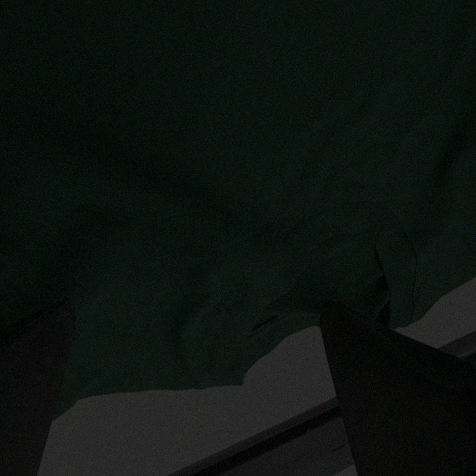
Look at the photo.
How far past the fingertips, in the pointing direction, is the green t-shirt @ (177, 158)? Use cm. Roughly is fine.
6
